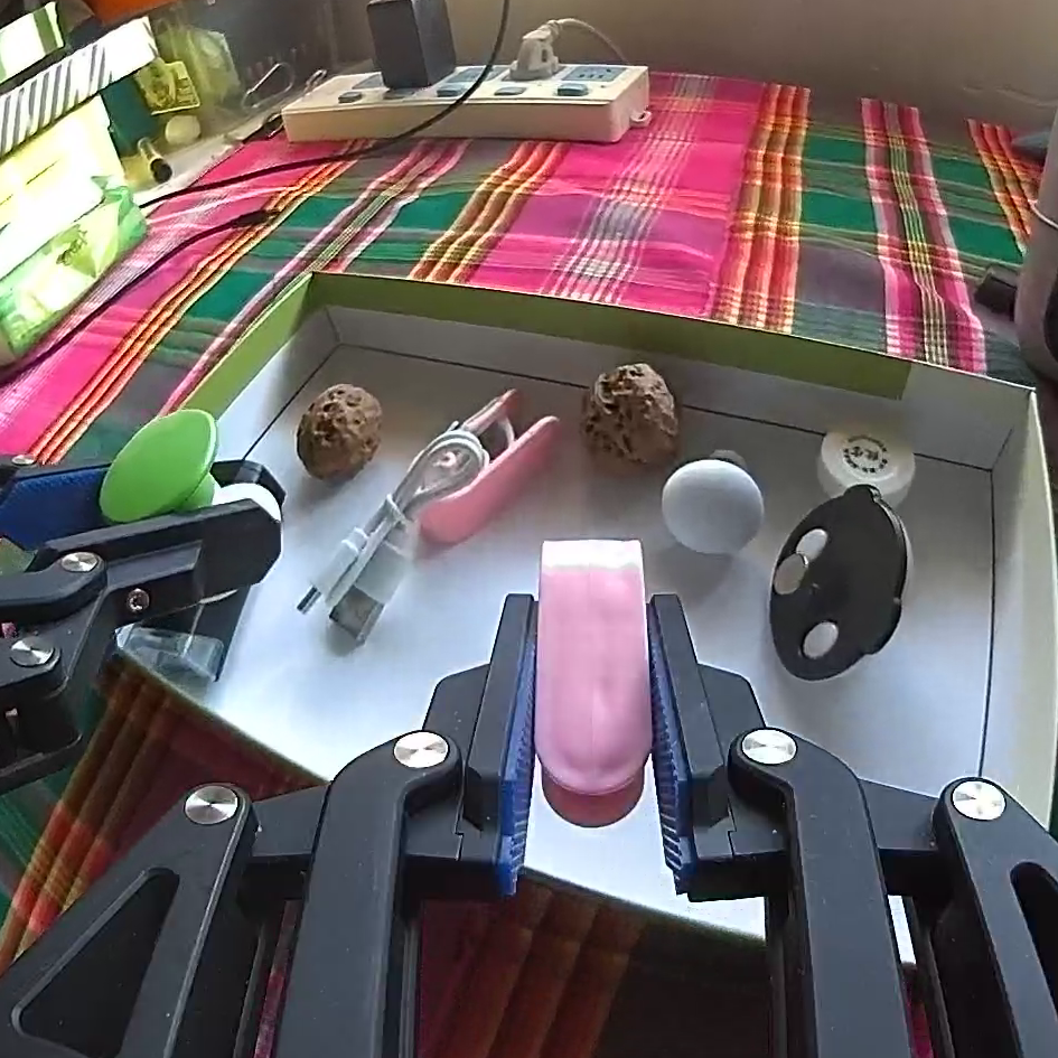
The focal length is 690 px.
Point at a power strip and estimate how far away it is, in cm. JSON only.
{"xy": [475, 113], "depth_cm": 38.0}
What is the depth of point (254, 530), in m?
0.132
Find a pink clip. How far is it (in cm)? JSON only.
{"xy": [592, 656], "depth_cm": 10.2}
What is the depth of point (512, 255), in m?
0.286
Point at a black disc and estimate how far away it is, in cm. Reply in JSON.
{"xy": [839, 597], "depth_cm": 14.5}
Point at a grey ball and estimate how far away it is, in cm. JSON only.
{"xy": [710, 502], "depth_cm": 16.6}
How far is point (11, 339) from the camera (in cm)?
27.4
